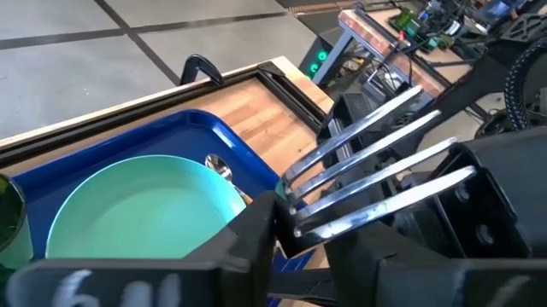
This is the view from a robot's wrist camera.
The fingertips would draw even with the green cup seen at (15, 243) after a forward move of 75mm.
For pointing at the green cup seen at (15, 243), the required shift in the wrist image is down.
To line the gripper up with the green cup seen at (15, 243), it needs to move 207mm left.
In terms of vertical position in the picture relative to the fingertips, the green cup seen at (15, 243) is further down.
